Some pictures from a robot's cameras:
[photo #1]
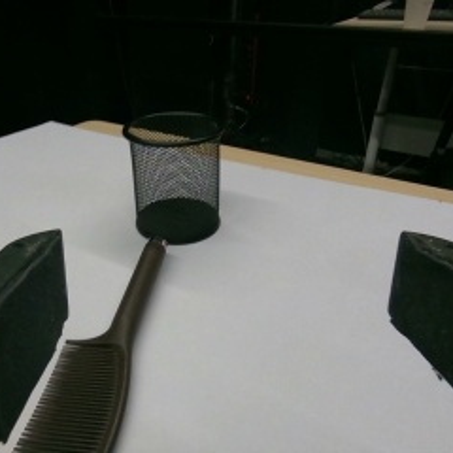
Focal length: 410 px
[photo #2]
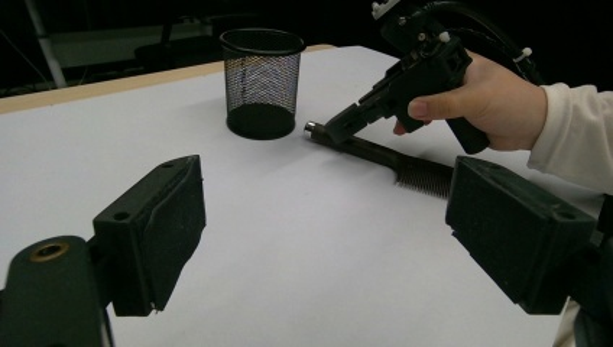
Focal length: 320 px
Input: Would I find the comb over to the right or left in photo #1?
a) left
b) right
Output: a)
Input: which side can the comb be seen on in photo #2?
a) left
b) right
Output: b)
